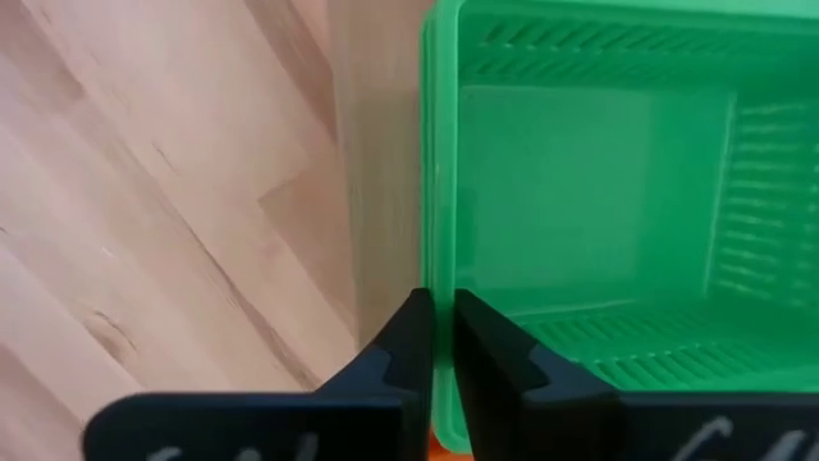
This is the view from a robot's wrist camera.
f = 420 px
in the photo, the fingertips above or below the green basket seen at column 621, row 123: below
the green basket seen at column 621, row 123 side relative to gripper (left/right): right
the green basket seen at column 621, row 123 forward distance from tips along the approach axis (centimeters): 12
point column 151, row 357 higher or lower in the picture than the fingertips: lower
